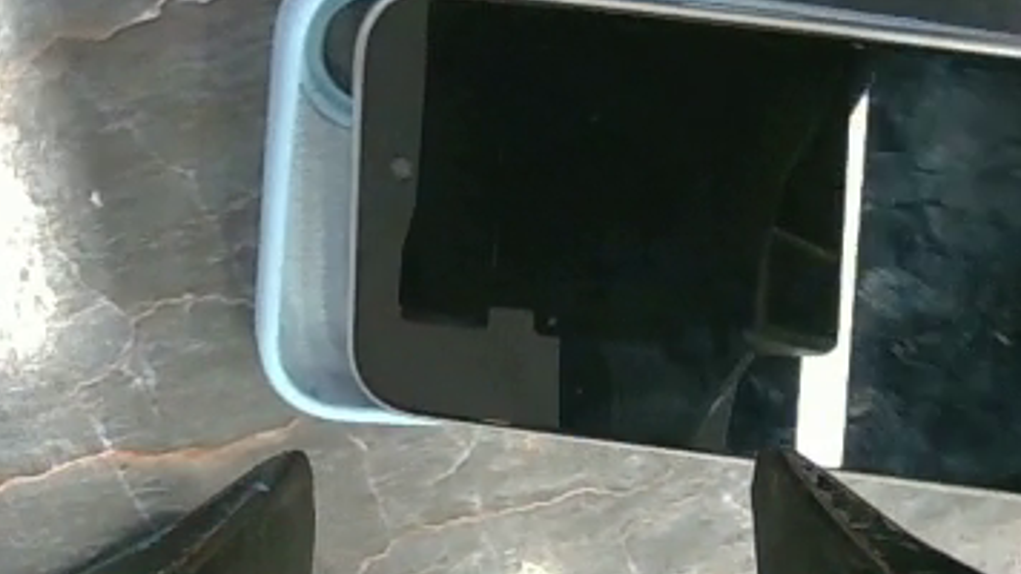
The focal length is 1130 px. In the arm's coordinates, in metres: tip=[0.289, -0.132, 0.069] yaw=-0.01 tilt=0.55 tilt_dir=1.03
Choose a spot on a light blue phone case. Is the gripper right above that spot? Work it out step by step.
Light blue phone case: at (308, 193)
Spot straight below the gripper: (469, 375)
Offset right in the picture ≈ -0.021 m
Offset up in the picture ≈ 0.026 m
Picture right, in the arm's axes = (cos(yaw), sin(yaw)) = (cos(-0.01), sin(-0.01)) = (1.000, -0.010)
Picture up, in the arm's axes = (-sin(yaw), cos(yaw)) = (0.010, 1.000)
Move = offset right × picture right + offset up × picture up = -0.021 × (1.000, -0.010) + 0.026 × (0.010, 1.000) = (-0.021, 0.026) m
Goal = tip + move = (0.289, -0.132) + (-0.021, 0.026) = (0.268, -0.106) m
Distance to move = √((-0.021)² + 0.026²) = 0.033 m
Lined up (within 0.02 m)? 0.033 ≥ 0.02, so no
